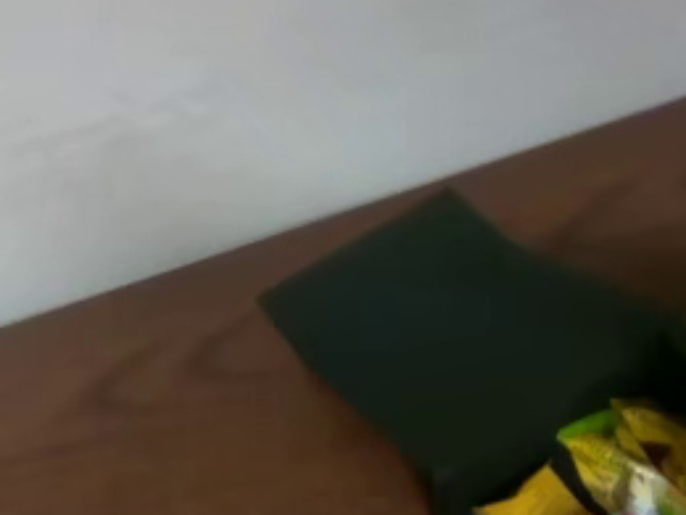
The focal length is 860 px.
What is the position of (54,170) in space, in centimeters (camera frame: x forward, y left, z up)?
(66.3, 23.0, 6.9)

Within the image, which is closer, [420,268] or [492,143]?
[420,268]

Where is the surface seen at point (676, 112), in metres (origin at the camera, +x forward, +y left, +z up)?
(0.820, -0.297, 0.130)

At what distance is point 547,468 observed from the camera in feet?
1.868

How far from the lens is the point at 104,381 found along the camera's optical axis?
67.7 centimetres

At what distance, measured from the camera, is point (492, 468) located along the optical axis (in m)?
0.558

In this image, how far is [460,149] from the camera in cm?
79.5

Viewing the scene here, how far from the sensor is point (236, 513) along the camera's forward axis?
60.0 cm

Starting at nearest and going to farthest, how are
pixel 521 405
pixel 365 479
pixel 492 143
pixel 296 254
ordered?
pixel 521 405 < pixel 365 479 < pixel 296 254 < pixel 492 143

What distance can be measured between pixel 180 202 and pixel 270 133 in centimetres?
9.7

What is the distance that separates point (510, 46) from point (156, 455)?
440 millimetres

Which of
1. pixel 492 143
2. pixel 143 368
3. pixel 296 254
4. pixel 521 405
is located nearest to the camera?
pixel 521 405

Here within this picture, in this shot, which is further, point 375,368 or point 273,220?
point 273,220

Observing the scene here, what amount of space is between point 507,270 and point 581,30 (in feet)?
0.747

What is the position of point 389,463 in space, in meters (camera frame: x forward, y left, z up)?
(0.618, -0.032, -0.148)

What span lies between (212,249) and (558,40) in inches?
13.58

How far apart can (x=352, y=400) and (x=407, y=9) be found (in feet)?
1.001

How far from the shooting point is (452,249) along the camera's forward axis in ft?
2.354

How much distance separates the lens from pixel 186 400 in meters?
0.661

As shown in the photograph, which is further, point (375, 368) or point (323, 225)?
point (323, 225)

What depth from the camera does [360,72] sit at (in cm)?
70.6

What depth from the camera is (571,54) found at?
770mm

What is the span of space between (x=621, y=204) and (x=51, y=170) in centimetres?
47.3
